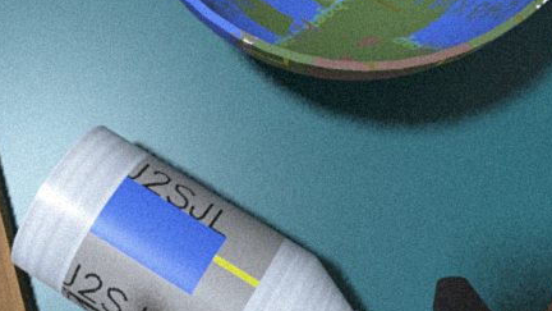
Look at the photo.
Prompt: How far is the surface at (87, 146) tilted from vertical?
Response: roughly 47°

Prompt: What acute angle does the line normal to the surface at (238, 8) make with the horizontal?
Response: roughly 37°

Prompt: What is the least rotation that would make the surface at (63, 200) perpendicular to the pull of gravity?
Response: roughly 2°

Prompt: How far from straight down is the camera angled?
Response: roughly 7°

